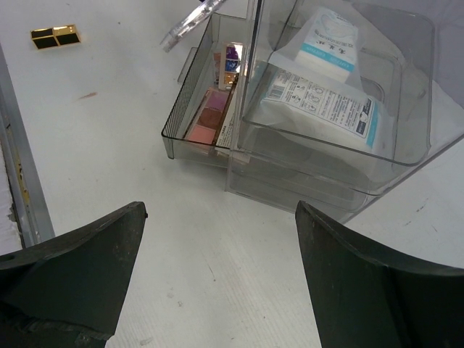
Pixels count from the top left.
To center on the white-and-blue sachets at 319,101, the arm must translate right.
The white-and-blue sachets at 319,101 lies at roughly 28.7 cm from the camera.
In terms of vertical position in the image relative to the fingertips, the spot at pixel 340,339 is further down.
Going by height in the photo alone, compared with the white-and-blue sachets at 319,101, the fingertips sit lower.
